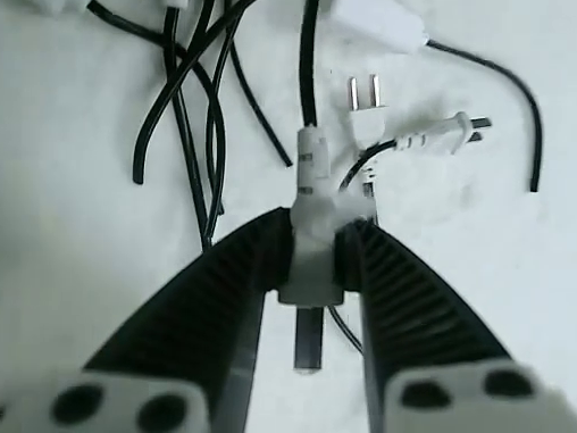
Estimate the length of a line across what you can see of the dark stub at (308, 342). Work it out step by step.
Actual size ~ 1.6 cm
Opposite edges: (307, 369), (310, 308)
Apparent size = sqrt((310 - 307)**2 + (369 - 308)**2) = 61 px
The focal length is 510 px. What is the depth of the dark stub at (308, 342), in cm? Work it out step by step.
Distance from the camera = focal length * actual size / apparent size = 510 * 1.6 / 61 = 13.4 cm
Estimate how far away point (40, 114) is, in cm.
22.1
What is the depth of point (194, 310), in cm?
9.7
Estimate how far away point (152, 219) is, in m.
0.235
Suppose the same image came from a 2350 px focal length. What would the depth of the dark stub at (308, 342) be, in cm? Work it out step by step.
Distance from the camera = focal length * actual size / apparent size = 2350 * 1.6 / 61 = 61.6 cm
